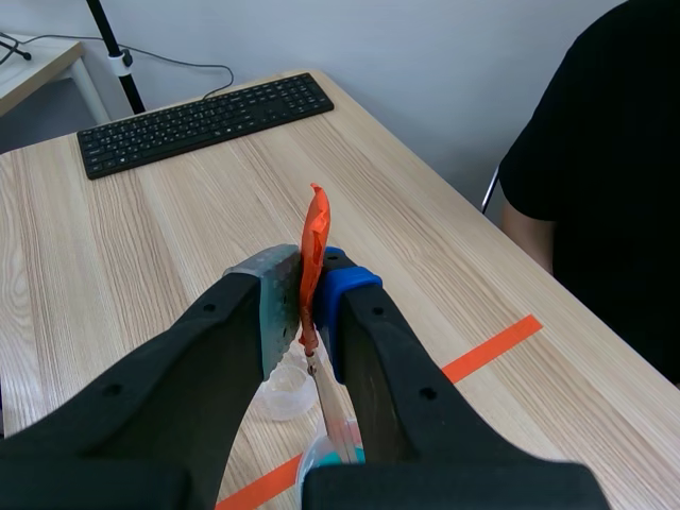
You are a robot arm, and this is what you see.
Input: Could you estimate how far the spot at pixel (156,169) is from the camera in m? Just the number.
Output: 0.65
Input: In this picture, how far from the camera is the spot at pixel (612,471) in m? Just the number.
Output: 0.38
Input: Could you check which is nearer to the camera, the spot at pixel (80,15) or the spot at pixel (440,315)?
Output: spot at pixel (440,315)
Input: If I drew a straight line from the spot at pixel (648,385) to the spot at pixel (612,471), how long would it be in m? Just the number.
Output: 0.11
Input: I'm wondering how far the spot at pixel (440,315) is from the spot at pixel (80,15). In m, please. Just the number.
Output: 0.97
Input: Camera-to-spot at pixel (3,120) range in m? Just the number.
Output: 0.95
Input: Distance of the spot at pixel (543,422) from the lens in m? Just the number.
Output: 0.41
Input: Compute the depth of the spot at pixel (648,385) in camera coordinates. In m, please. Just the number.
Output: 0.43
